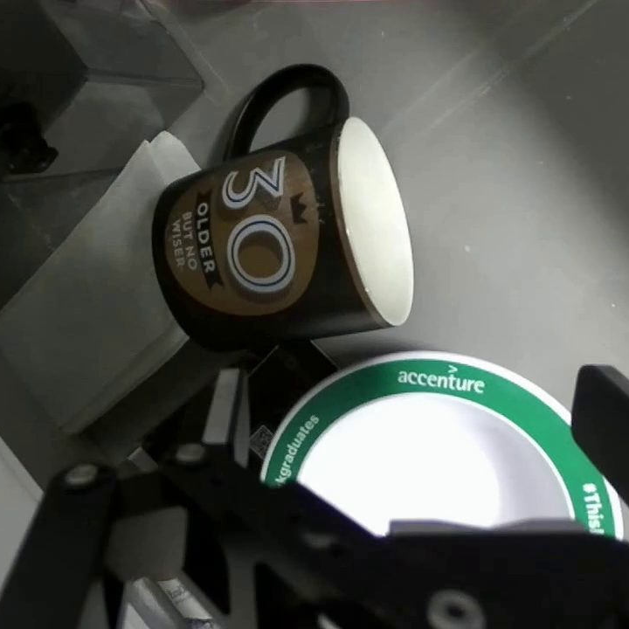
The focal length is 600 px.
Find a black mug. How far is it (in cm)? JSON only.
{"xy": [284, 263], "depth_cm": 23.1}
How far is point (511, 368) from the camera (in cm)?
29.9
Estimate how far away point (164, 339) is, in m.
0.35
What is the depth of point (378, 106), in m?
0.29
